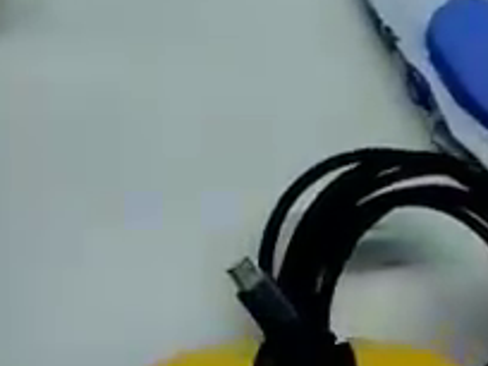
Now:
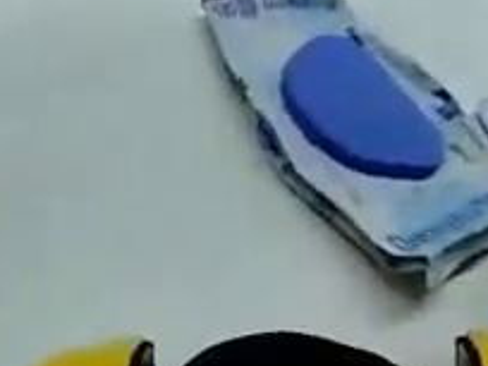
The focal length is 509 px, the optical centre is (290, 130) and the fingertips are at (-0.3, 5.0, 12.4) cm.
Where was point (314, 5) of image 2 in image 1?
out of view
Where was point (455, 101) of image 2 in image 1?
out of view
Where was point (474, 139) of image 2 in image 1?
out of view
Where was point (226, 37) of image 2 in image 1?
out of view
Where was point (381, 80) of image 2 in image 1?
out of view
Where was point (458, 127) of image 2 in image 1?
out of view
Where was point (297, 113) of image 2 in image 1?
[444, 70]
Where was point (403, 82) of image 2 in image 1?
out of view
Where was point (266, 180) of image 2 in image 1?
[414, 135]
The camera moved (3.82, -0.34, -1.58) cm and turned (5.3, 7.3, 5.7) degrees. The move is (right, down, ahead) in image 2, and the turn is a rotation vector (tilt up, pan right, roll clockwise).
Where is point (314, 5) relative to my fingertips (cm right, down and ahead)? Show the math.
Same point in image 1: out of view, so can't triangulate
Depth ≈ 33.5 cm
Right of the camera ≈ 1.6 cm
Down from the camera ≈ -8.4 cm
Offset = (right, down, depth) - fingertips = (1.6, -8.4, 33.5) - (-0.3, 5.0, 12.4) = (1.9, -13.4, 21.1) cm
If I closed now, would that point be between the fingertips? no
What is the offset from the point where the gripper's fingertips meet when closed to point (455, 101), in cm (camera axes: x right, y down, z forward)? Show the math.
Same point in image 1: out of view, so can't triangulate
Depth ≈ 30.7 cm
Right of the camera ≈ 10.3 cm
Down from the camera ≈ -1.8 cm
Offset = (right, down, depth) - fingertips = (10.3, -1.8, 30.7) - (-0.3, 5.0, 12.4) = (10.6, -6.8, 18.3) cm
If I closed now, would that point be between the fingertips? no
